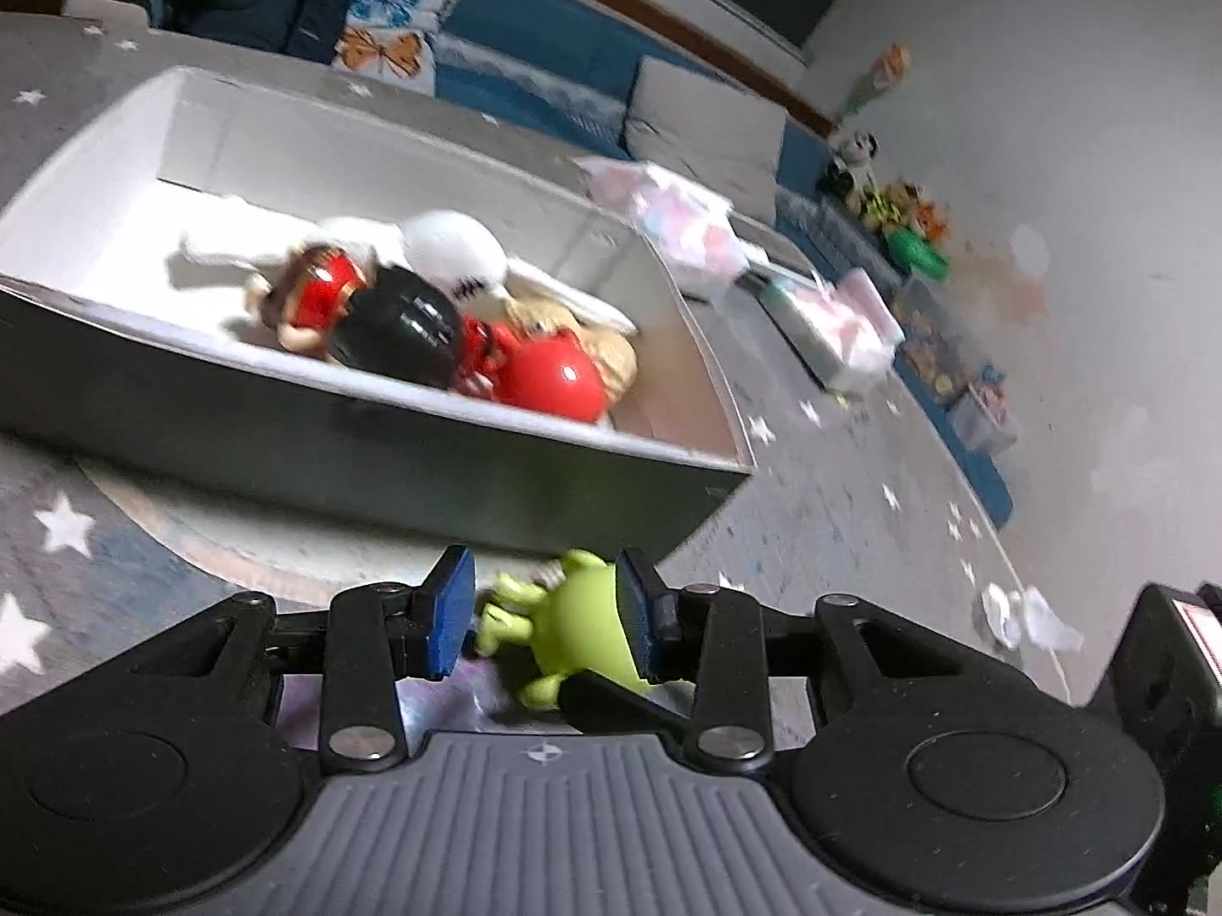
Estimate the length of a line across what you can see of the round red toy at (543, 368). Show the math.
Physical size ≈ 4.2 cm
Edges: (507, 360), (602, 381)
Apparent size = sqrt((602 - 507)^2 + (381 - 360)^2) = 97 px
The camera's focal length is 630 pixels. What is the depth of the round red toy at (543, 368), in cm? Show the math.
Depth = focal length * physical size / apparent size = 630 * 4.2 / 97 = 27.3 cm
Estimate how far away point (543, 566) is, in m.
0.249
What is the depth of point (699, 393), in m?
0.275
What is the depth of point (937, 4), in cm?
192.8
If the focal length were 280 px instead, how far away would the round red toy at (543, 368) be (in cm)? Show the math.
Depth = focal length * physical size / apparent size = 280 * 4.2 / 97 = 12.1 cm
